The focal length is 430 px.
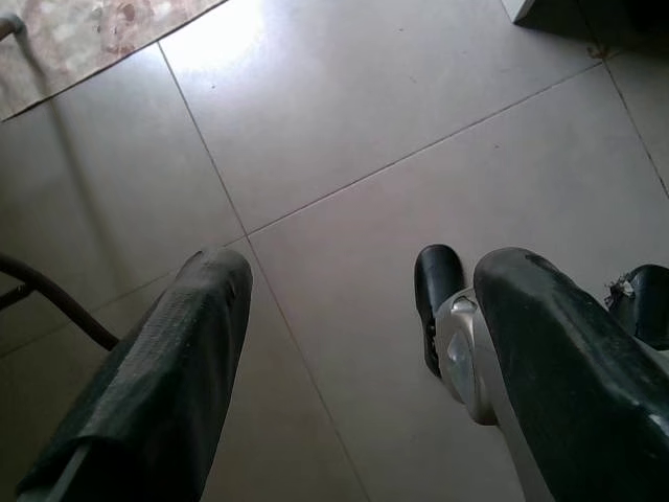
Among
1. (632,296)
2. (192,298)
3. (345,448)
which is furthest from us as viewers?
(345,448)

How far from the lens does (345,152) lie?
65.2 cm

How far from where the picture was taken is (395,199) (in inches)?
25.43

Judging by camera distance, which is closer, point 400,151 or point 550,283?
point 550,283

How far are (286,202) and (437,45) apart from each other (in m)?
0.327

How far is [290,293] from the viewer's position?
26.84 inches

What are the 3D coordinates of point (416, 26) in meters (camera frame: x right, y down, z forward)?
(0.119, -0.332, 0.625)

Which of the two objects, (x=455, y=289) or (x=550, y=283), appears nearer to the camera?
(x=550, y=283)

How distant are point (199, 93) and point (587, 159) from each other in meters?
0.601

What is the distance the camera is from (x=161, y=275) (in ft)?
2.343

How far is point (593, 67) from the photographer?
0.594 metres

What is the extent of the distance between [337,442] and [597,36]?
72.3 centimetres

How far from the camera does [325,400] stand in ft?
2.239

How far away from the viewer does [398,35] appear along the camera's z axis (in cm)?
62.9

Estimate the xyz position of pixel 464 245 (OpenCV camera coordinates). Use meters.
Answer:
(0.192, -0.006, 0.634)

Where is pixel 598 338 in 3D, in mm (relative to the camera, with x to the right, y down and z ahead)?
(39, 13, 63)

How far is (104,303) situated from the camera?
28.81 inches

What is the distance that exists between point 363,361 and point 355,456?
0.519ft

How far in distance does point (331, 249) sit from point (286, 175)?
5.40 inches

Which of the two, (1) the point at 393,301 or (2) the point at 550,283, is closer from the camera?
(2) the point at 550,283

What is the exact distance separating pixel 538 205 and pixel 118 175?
0.673 meters

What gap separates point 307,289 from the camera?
0.677m

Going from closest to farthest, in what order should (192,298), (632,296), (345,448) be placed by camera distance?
1. (192,298)
2. (632,296)
3. (345,448)
